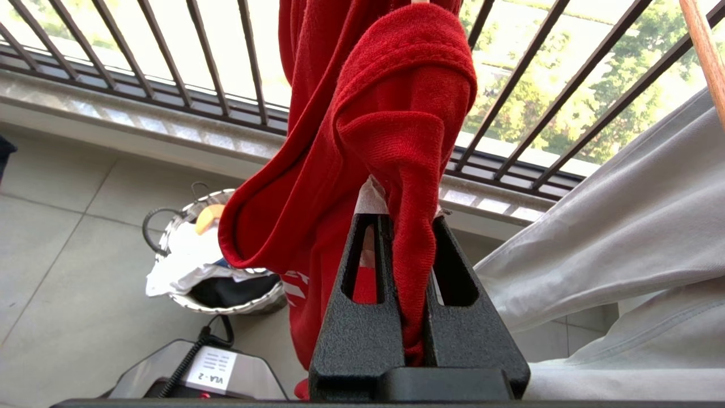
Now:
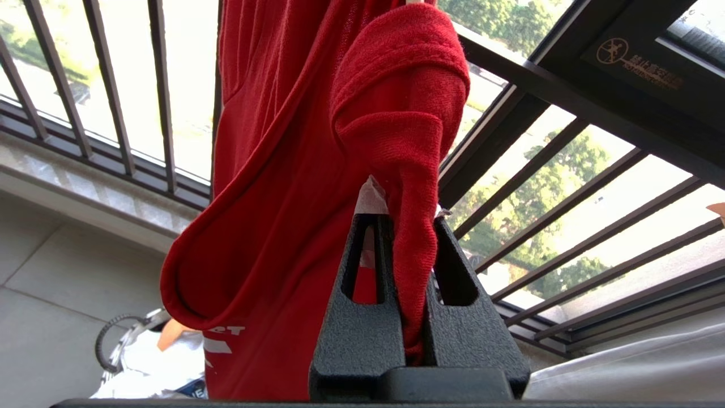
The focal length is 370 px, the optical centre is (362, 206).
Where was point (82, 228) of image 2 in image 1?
[134, 160]
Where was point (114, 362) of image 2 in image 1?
[162, 249]
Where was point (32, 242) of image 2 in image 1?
[97, 176]
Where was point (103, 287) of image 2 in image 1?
[159, 206]
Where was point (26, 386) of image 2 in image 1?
[118, 285]
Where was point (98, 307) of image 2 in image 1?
[161, 222]
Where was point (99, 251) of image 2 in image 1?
[151, 178]
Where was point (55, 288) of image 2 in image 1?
[123, 210]
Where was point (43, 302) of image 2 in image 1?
[116, 222]
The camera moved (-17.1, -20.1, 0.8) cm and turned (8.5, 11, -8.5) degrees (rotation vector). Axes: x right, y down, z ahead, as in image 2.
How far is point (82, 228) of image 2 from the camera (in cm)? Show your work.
Same point in image 1: (134, 160)
Lens distortion: small
With the camera's turn undone = (134, 160) rotated by (-8.5, -11, 8.5) degrees = (33, 169)
Disparity in y = 169 − 228 = -59 px
Pixels from centre = 169 − 206 = -37 px
Depth = (focal length × move down − pixels from centre × move ahead) / disparity = (370 × (-20.1) − (-37) × 0.8) / (-59) = (-7437 − (-29.6)) / (-59) = -7407.4 / (-59) = 125.5 cm
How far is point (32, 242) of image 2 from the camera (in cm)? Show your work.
Same point in image 1: (97, 176)
Lens distortion: small
With the camera's turn undone = (97, 176) rotated by (-8.5, -11, 8.5) degrees = (-21, 179)
Disparity in y = 179 − 242 = -63 px
Pixels from centre = 179 − 206 = -27 px
Depth = (focal length × move down − pixels from centre × move ahead) / disparity = (370 × (-20.1) − (-27) × 0.8) / (-63) = (-7437 − (-21.6)) / (-63) = -7415.4 / (-63) = 117.7 cm
